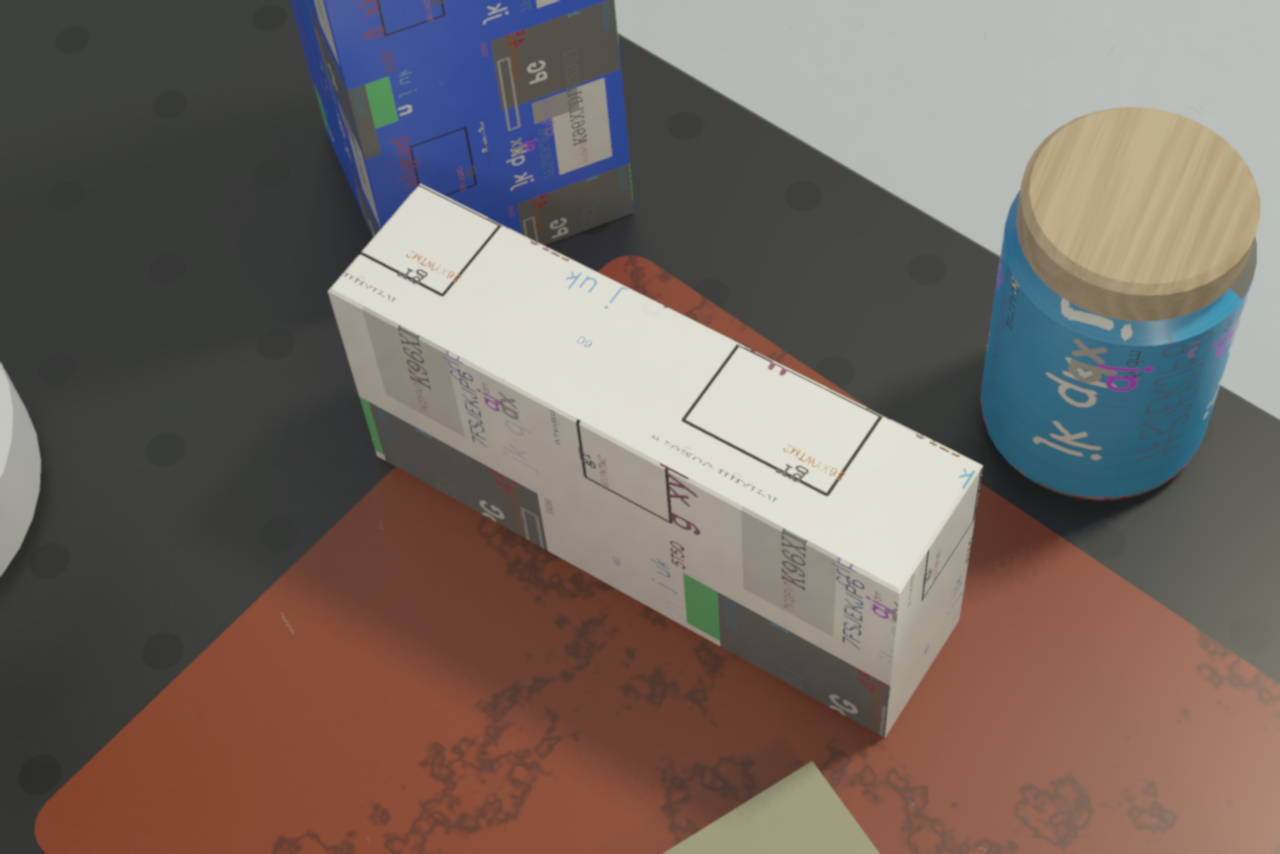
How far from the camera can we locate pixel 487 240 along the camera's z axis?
56.9 cm

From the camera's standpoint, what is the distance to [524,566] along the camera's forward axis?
0.613 meters

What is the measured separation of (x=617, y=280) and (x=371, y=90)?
110mm

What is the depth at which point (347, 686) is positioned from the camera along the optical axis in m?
0.596

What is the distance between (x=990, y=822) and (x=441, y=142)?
9.26 inches

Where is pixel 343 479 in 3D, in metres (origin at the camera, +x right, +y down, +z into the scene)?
(-0.084, 0.015, 0.631)

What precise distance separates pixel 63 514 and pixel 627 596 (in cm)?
16.4

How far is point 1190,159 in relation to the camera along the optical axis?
54.7 centimetres

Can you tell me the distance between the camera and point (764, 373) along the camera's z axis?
1.781 ft

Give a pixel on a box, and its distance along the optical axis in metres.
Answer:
[660,455], 0.532 metres

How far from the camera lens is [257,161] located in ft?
2.276

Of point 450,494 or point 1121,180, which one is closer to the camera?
point 1121,180

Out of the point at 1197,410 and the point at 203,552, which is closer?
the point at 1197,410

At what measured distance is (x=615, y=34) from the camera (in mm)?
606

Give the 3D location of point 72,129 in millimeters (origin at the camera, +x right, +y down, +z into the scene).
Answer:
(-180, -95, 704)

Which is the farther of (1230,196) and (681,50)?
(681,50)

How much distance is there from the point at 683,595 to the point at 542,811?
0.220 ft

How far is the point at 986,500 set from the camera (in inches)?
24.25
